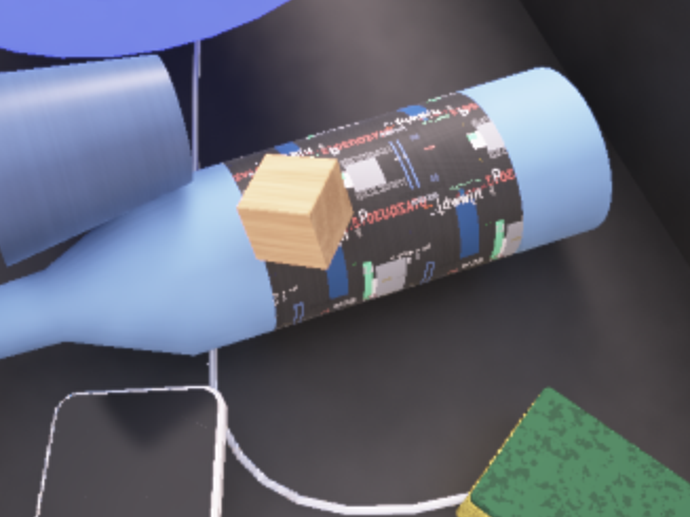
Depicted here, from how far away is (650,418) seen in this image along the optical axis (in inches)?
18.85

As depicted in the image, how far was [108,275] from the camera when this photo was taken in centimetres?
41.1

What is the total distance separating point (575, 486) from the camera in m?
0.423

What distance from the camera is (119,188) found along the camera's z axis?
0.384m
